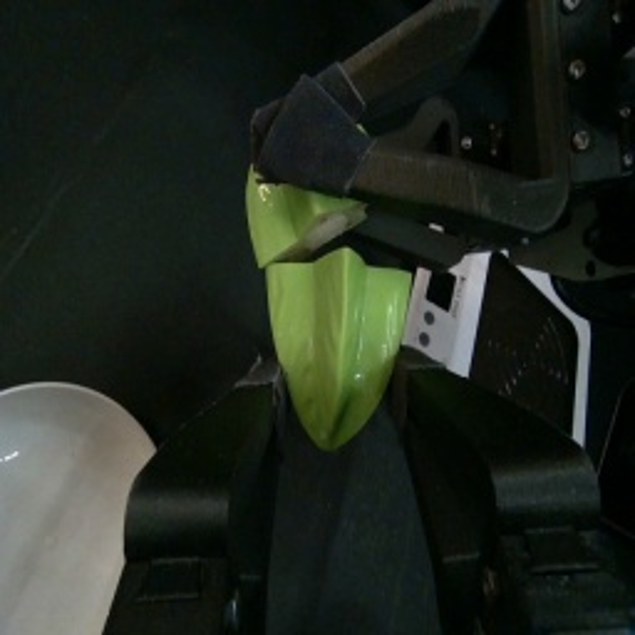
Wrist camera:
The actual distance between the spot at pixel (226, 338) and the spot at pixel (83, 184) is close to 0.12 metres.
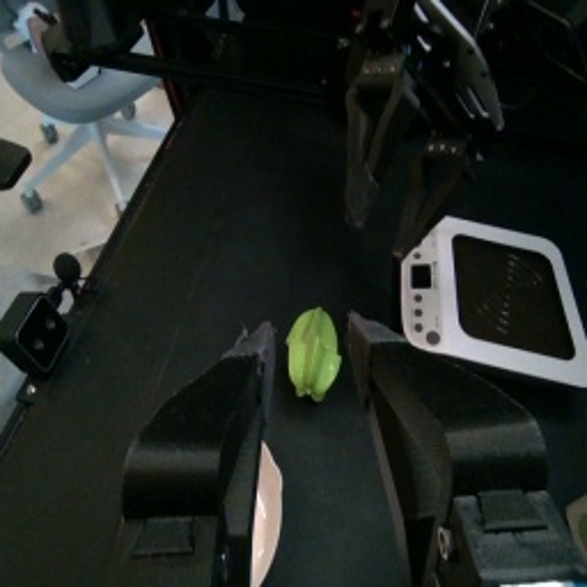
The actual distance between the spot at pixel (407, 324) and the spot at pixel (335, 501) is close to 0.16 metres.
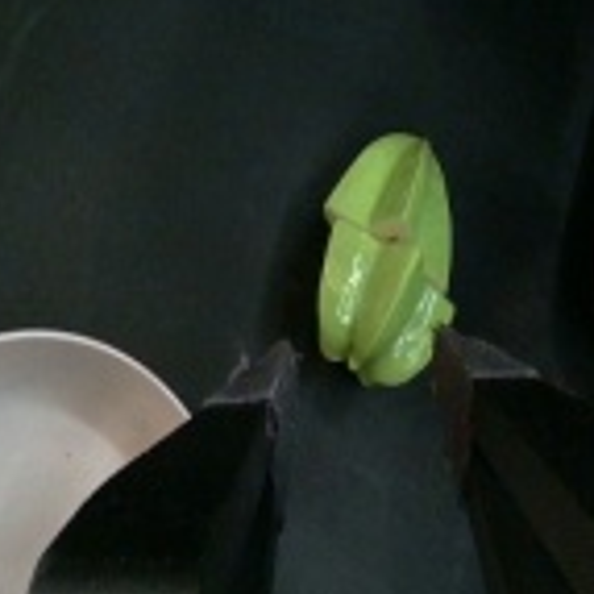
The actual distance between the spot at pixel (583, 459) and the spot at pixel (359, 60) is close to 0.23 metres.
